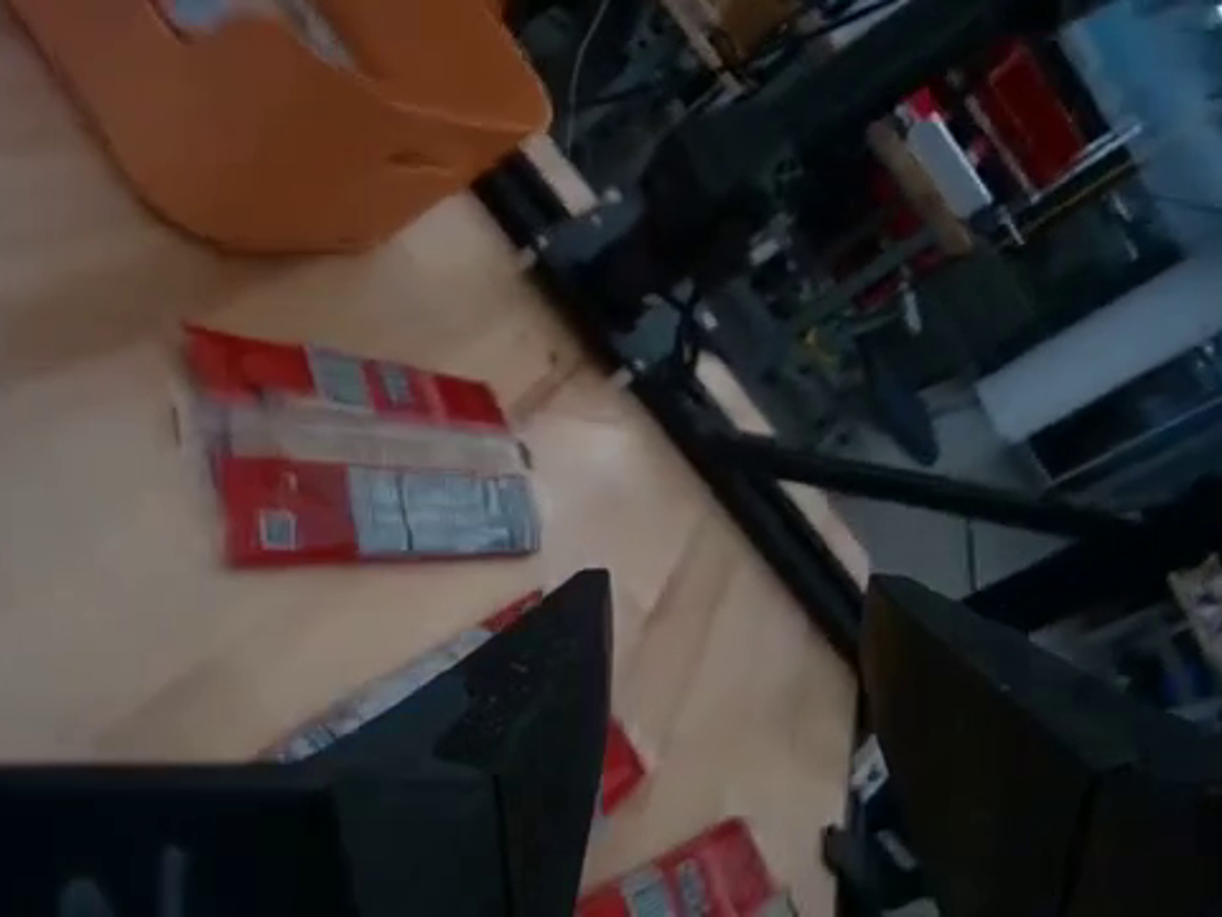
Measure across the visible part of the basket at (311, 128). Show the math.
Real size ~ 19.7 cm
Opposite edges: (92, 127), (546, 127)
Apparent size = 546 - 92 = 454 px
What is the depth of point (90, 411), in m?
0.286
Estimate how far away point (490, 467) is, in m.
0.418
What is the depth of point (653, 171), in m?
0.563
